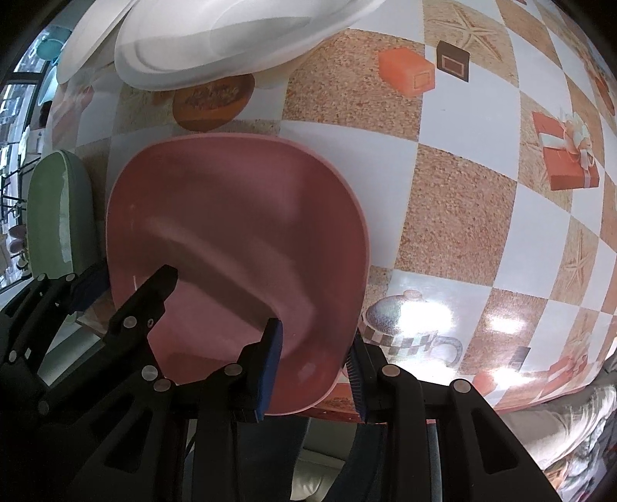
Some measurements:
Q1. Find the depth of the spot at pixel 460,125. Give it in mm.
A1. 133

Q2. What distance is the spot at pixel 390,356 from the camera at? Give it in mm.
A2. 201

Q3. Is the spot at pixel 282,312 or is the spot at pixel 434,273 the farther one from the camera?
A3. spot at pixel 434,273

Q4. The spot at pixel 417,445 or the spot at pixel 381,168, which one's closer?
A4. spot at pixel 417,445

